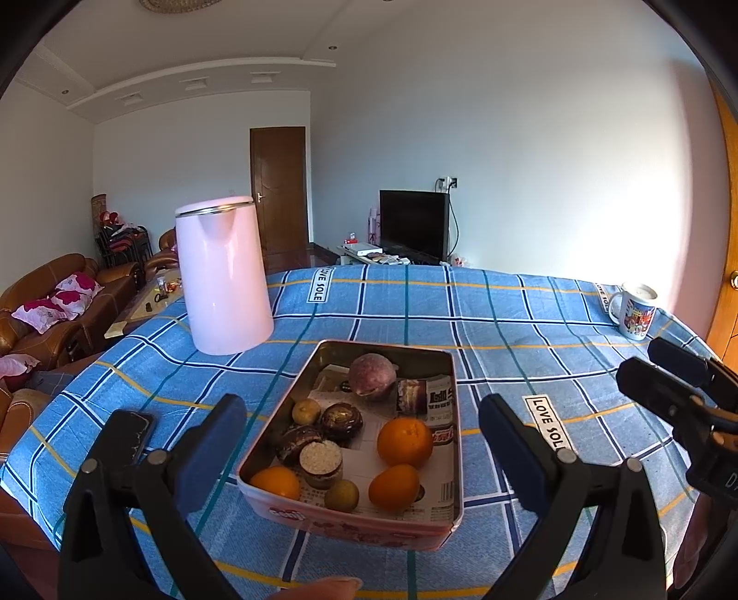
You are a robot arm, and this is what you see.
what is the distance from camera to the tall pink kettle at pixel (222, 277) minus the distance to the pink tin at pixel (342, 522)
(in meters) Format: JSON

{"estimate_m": 0.2}

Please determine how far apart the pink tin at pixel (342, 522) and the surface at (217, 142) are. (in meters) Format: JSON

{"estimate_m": 4.5}

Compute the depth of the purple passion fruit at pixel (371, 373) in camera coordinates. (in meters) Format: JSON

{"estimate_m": 0.3}

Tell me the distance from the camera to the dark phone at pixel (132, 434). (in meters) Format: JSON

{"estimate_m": 0.2}

